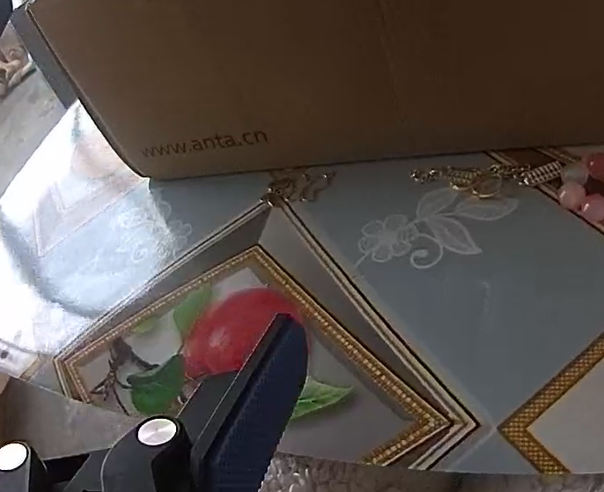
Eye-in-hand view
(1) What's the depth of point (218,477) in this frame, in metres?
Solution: About 0.078 metres.
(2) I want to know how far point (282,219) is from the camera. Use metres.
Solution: About 0.190 metres.
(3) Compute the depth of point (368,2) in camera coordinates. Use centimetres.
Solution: About 14.2 centimetres.
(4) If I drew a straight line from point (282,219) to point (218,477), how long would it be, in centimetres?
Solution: About 12.1 centimetres.
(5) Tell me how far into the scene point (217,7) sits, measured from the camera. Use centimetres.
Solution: About 16.0 centimetres.
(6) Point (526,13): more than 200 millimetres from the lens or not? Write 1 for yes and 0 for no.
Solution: 0
